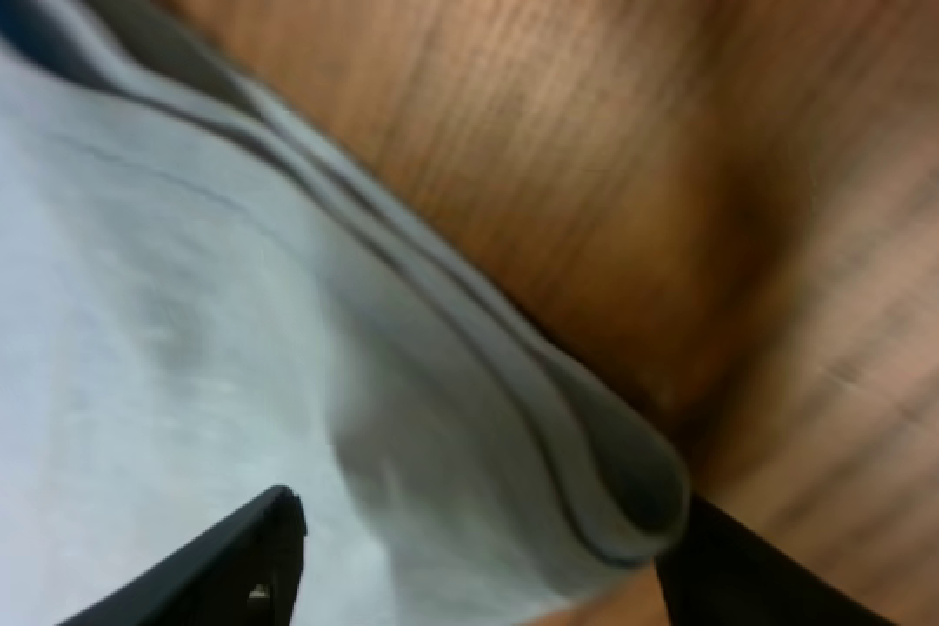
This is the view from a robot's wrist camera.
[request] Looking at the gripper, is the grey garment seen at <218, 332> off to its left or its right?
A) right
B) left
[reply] B
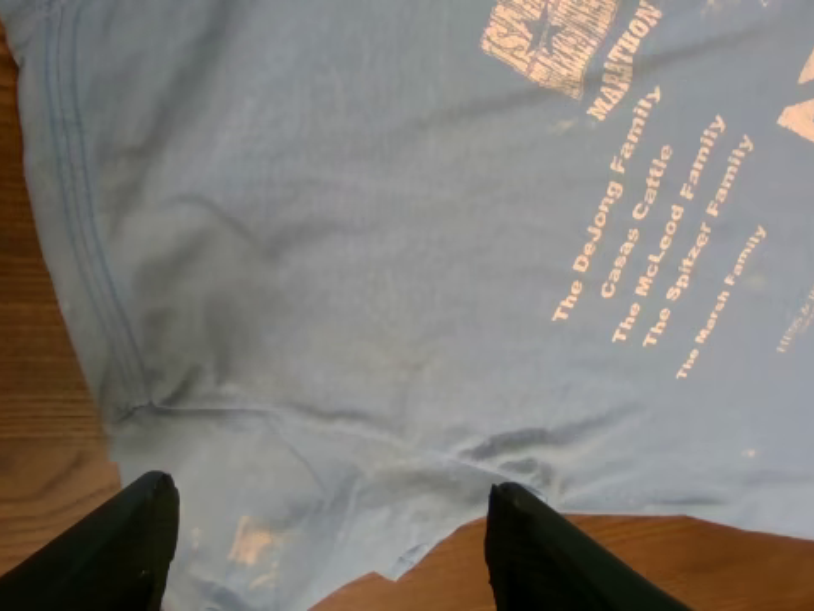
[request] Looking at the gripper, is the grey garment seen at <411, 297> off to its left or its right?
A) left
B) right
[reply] B
